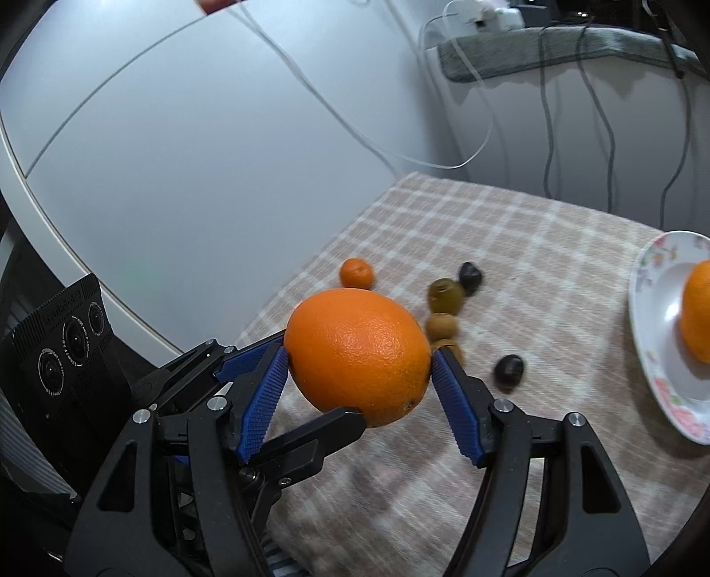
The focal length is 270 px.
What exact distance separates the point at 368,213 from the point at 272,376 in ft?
1.104

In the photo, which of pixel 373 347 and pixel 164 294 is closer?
pixel 373 347

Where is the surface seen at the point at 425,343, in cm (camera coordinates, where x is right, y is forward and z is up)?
(3.0, 11.5, -2.7)

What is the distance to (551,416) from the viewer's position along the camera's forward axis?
12.8 centimetres

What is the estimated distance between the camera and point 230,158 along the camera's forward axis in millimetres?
287

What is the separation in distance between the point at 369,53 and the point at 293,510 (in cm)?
58.1

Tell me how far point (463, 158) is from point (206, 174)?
1.619 feet

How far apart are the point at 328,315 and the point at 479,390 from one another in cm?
6.6

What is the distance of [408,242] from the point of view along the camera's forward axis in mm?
317

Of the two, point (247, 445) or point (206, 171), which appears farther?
point (206, 171)

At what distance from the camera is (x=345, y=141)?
368 mm

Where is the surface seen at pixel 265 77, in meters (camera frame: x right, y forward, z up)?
(-0.119, 0.267, 0.263)

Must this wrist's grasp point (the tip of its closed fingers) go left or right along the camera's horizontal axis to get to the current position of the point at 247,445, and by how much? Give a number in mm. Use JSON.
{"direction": "left", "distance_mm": 33}

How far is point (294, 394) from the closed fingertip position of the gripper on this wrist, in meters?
0.145

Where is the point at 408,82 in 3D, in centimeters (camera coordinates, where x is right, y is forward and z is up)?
(9.3, 39.0, 35.5)

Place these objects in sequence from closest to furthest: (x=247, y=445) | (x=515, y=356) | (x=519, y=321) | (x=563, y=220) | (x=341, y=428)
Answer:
(x=247, y=445) < (x=341, y=428) < (x=515, y=356) < (x=519, y=321) < (x=563, y=220)

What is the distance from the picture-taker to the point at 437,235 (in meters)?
0.299

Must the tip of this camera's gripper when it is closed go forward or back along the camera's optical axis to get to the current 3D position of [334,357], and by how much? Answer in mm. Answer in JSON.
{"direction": "back", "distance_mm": 28}

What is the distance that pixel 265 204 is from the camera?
334mm

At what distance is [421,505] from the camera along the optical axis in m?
0.127

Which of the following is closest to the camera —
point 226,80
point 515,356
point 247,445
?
point 247,445

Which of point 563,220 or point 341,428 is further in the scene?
point 563,220

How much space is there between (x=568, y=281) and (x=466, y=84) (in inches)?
15.52

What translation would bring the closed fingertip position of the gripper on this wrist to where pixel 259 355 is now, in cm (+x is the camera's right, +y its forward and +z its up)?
(-5.7, 1.8, -0.7)

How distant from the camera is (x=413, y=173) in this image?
0.427m

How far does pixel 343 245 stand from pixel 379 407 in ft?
0.968

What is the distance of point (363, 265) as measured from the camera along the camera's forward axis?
0.947 ft
